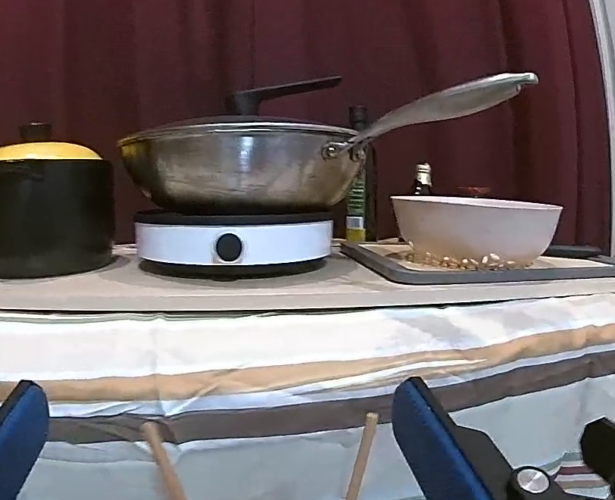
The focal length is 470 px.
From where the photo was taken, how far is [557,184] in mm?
871

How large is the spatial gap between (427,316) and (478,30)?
2.547ft

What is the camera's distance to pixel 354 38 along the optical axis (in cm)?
89.4

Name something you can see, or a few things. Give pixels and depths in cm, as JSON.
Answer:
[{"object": "striped tablecloth", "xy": [221, 347], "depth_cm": 40.8}]

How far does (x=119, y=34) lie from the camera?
32.07 inches

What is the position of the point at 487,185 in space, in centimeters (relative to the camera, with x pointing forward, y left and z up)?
(98.9, -40.7, 14.3)

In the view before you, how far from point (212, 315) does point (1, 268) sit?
0.29 m

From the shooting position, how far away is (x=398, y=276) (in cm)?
52.1

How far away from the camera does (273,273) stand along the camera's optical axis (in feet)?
1.77

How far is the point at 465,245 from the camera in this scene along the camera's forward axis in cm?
52.3

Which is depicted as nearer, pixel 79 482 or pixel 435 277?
pixel 79 482

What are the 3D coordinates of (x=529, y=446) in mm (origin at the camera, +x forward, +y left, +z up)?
(445, -256, -211)

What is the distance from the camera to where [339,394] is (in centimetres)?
39.5

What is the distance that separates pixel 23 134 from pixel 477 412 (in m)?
0.65

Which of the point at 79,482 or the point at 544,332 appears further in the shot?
the point at 544,332

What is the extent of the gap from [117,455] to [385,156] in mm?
766

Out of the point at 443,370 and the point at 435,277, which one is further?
the point at 435,277

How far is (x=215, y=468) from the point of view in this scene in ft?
1.25
